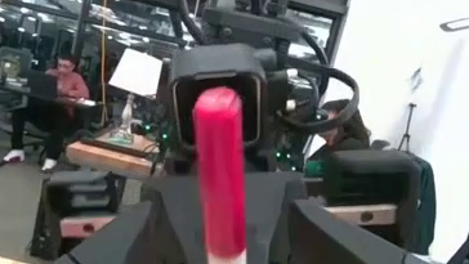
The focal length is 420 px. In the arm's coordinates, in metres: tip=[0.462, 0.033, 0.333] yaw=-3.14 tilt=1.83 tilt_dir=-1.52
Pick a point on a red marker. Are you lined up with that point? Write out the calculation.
Red marker: pixel (217, 112)
Going straight down, the gripper lands at: (225, 222)
Gap right in the picture ~ -0.008 m
Gap up in the picture ~ -0.011 m (measured in the arm's xy plane; from this camera angle, the point appears above the landing spot)
Picture right, in the arm's axes = (cos(yaw), sin(yaw)) = (cos(-3.14), sin(-3.14)) = (-1.000, -0.002)
Picture up, in the arm's axes = (-sin(yaw), cos(yaw)) = (0.002, -1.000)
Move = gap right * picture right + gap up * picture up = -0.008 * (-1.000, -0.002) + (-0.011) * (0.002, -1.000) = (0.008, 0.011) m
Target = tip + move = (0.462, 0.033) + (0.008, 0.011) = (0.470, 0.044) m
Length of the move = sqrt(0.008**2 + 0.011**2) = 0.014 m
Lined up (within 0.02 m)? 0.014 < 0.02, so yes
